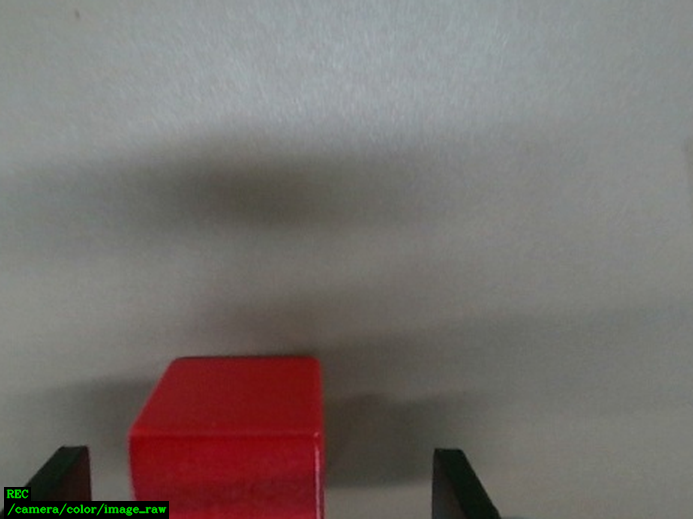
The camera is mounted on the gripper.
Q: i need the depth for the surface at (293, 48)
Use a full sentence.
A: The picture puts the surface at (293, 48) at a depth of 16.8 cm.
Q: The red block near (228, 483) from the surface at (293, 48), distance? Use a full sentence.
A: Going straight from the red block near (228, 483) to the surface at (293, 48) covers 12.0 cm.
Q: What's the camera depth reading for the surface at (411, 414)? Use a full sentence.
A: Looking through the camera, the surface at (411, 414) is about 19.5 cm away.
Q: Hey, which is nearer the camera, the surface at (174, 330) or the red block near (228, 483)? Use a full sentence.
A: When the surface at (174, 330) and the red block near (228, 483) are compared by distance to the camera, the closer is the red block near (228, 483).
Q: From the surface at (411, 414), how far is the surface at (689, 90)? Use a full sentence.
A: From the surface at (411, 414) to the surface at (689, 90) it is 13.1 cm.
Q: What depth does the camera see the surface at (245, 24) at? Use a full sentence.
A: The estimated depth of the surface at (245, 24) from the camera is 16.5 cm.
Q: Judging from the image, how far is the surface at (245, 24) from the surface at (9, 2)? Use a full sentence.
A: The surface at (245, 24) and the surface at (9, 2) are 6.9 cm apart.
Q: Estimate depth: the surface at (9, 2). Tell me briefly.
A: The scene depth at the surface at (9, 2) is 15.8 cm.
